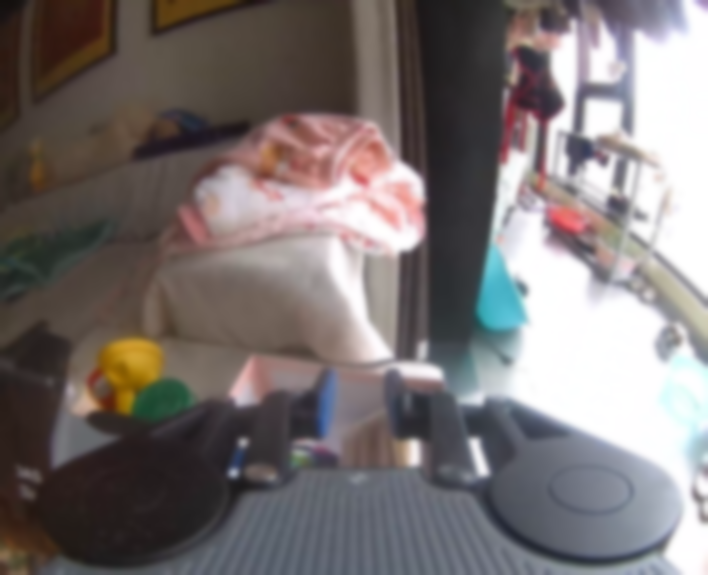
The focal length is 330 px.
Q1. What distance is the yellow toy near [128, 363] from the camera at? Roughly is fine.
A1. Roughly 31 centimeters from the viewpoint.

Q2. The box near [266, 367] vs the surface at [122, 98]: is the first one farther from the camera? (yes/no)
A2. No

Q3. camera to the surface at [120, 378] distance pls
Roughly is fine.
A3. Approximately 31 centimeters.

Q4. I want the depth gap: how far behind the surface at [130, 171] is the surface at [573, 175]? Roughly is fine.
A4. Roughly 121 centimeters farther from the camera.

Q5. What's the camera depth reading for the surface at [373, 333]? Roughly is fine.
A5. Estimated at 37 centimeters.

